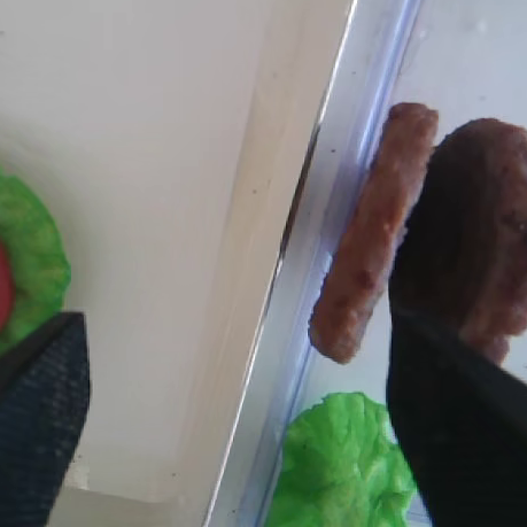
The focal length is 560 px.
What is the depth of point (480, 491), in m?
0.082
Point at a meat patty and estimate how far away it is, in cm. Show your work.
Position in the image: (355, 280)
Edges: (327, 355), (423, 105)
Size in the image = √((423 − 327)² + (355 − 105)²) = 268 px
Actual size ≈ 8.0 cm
Depth = focal length × actual size / size in the image = 560 × 8.0 / 268 = 16.7 cm
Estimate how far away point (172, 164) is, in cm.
23.7
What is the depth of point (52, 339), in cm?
10.3
